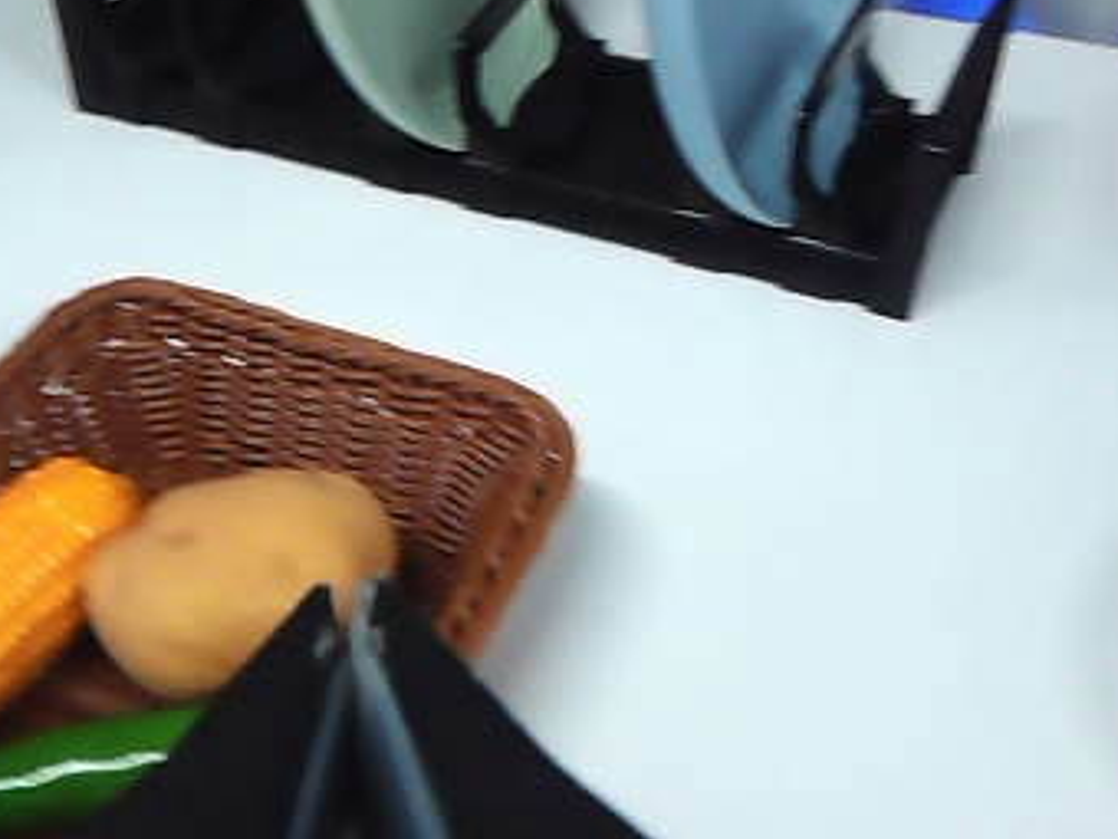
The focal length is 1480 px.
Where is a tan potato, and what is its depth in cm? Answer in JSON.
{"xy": [218, 557], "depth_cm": 40.7}
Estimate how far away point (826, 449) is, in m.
0.524
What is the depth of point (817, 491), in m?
0.508
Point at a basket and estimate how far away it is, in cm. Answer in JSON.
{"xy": [169, 383], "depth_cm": 51.5}
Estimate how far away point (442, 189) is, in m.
0.646
